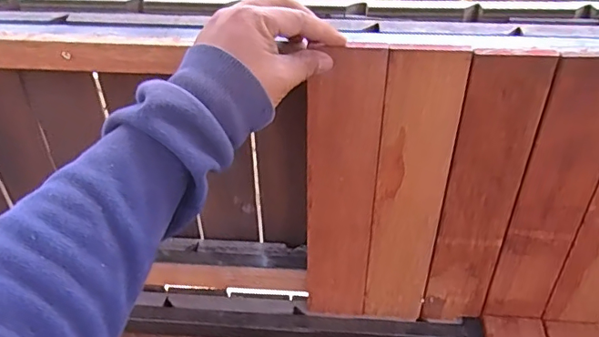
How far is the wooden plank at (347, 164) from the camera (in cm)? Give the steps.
Edge pixels: (350, 47), (323, 312)
True size ≈ 26.4 cm
Apparent size = √((350 - 323)² + (312 - 47)²) = 266 px
Focal length ≈ 510 px
Distance = focal length × true size / apparent size = 510 × 26.4 / 266 = 50.6 cm
